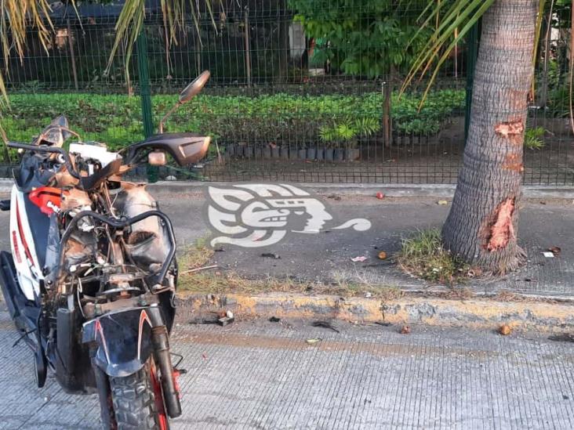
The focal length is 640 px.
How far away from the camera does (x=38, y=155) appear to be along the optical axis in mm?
3465

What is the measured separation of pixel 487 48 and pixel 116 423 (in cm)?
365

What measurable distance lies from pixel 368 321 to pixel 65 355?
236 centimetres

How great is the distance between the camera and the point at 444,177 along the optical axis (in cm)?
769

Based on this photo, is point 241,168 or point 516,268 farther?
point 241,168

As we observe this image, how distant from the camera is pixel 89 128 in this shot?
8.87 metres

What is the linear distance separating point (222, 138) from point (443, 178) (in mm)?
2992

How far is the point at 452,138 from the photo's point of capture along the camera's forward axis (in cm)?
821

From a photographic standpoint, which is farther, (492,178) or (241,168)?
(241,168)

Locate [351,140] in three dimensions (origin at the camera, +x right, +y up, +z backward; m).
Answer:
(0.90, 1.04, -8.87)

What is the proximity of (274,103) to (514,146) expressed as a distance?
398 cm

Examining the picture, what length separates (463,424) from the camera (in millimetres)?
3359

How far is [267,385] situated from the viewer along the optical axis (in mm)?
3848

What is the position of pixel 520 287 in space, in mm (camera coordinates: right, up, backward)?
(1750, -547, -4785)

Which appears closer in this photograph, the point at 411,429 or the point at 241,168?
the point at 411,429

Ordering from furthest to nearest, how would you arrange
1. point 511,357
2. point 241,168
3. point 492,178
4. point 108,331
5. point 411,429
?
point 241,168
point 492,178
point 511,357
point 411,429
point 108,331

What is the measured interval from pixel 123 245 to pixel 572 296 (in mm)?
3229

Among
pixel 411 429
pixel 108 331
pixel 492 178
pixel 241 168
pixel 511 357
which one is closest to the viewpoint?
pixel 108 331

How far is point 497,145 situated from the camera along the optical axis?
189 inches

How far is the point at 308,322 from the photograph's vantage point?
4.73 m

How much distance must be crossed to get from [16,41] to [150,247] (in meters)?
2.24

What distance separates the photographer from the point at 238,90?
315 inches

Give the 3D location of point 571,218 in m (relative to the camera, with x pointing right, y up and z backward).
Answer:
(2.82, -0.04, -6.32)
